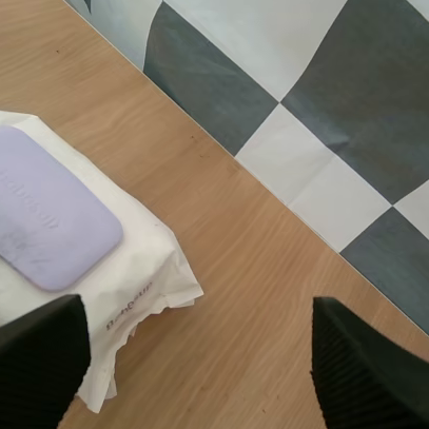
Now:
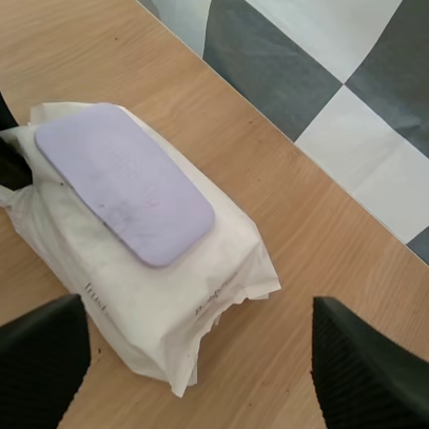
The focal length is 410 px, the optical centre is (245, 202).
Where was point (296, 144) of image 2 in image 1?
[236, 159]
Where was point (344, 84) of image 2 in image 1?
[279, 103]
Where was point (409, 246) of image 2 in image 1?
[342, 254]
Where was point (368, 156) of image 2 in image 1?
[303, 170]
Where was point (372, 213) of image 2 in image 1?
[308, 224]
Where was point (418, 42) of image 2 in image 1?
[344, 67]
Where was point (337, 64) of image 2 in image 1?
[273, 84]
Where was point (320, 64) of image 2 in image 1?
[258, 84]
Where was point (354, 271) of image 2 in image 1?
[291, 278]
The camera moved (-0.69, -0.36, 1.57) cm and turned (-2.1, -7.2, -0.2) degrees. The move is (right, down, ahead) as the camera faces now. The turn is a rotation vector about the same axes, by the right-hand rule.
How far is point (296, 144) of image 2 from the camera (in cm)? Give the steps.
Match in image 1: (236, 159)
Lens distortion: small
Without the rotation = (236, 159) rotated by (2.1, 7.2, 0.2) degrees = (288, 144)
Parallax in x = 288 - 296 = -8 px, too small to triangulate
Depth ≈ 43.2 cm
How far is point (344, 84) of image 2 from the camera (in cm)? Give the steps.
Match in image 1: (279, 103)
Lens distortion: small
Without the rotation = (279, 103) rotated by (2.1, 7.2, 0.2) degrees = (333, 85)
Parallax in x = 333 - 344 = -11 px
Pixels from centre = 333 - 245 = 88 px
Depth = (focal length * move right - pixels from centre * move ahead) / parallax = (410 * (-0.69) - 88 * 1.57) / (-11) = (-282.9 - 138.16) / (-11) = -421.06 / (-11) = 38.3 cm
